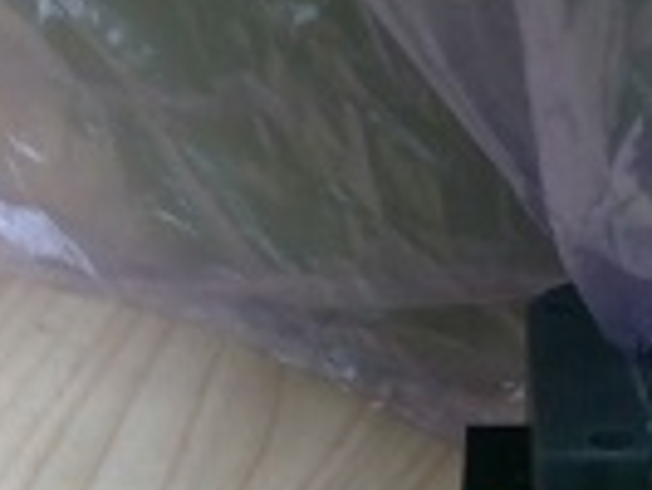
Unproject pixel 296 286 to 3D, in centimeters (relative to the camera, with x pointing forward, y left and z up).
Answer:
(13.5, 0.3, -0.5)

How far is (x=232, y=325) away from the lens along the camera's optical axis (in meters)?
0.14

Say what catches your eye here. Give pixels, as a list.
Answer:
- bag (477, 41)

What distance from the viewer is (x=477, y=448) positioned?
90mm

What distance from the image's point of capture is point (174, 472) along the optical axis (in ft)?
0.44

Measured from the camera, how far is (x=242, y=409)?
0.449 ft

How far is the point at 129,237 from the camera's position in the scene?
145mm

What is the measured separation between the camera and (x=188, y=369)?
141 millimetres

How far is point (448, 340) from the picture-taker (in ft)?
0.40

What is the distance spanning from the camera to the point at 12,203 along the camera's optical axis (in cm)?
15.3

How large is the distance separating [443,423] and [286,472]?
0.02 metres

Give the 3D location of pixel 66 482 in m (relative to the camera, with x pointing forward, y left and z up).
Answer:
(0.135, 0.031, -0.029)
